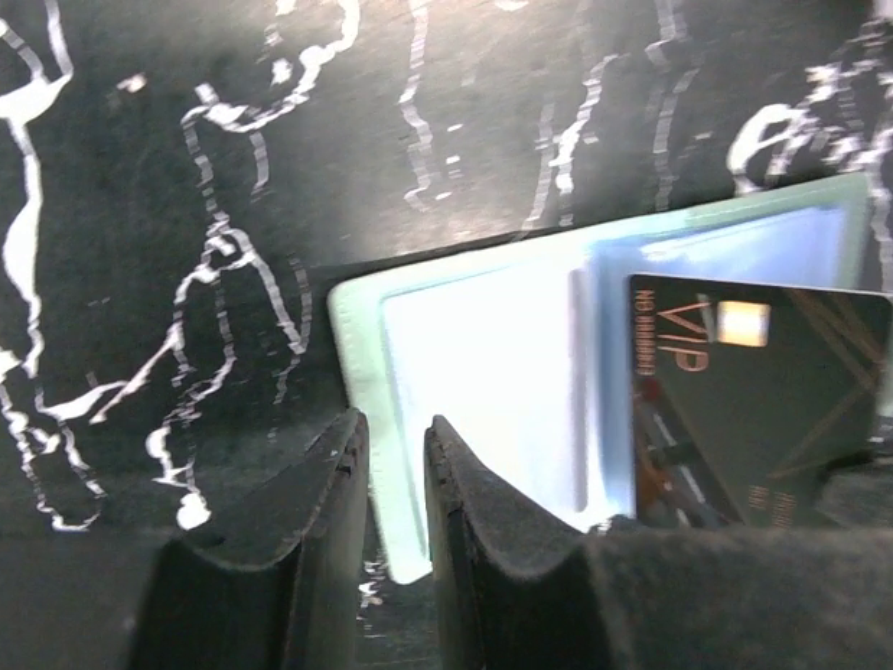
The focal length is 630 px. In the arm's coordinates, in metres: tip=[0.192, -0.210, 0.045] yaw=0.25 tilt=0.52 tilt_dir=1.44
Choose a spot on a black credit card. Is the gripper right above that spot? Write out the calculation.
Black credit card: pixel (756, 354)
Spot straight below the gripper: (372, 377)
Error right in the picture ≈ 0.080 m
Error up in the picture ≈ 0.020 m
Picture right, in the arm's axes = (cos(yaw), sin(yaw)) = (cos(0.25), sin(0.25)) = (0.969, 0.247)
Picture up, in the arm's axes = (-sin(yaw), cos(yaw)) = (-0.247, 0.969)
Move = error right × picture right + error up × picture up = 0.080 × (0.969, 0.247) + 0.020 × (-0.247, 0.969) = (0.073, 0.039) m
New position = tip + move = (0.192, -0.210) + (0.073, 0.039) = (0.265, -0.171) m
Distance to move = √(0.073² + 0.039²) = 0.083 m
Lined up (within 0.02 m)? 0.083 ≥ 0.02, so no
